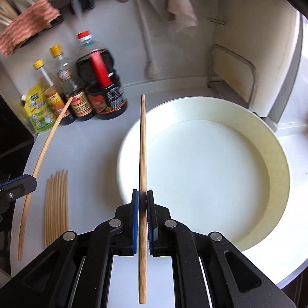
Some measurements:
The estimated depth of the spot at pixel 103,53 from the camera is 27cm.
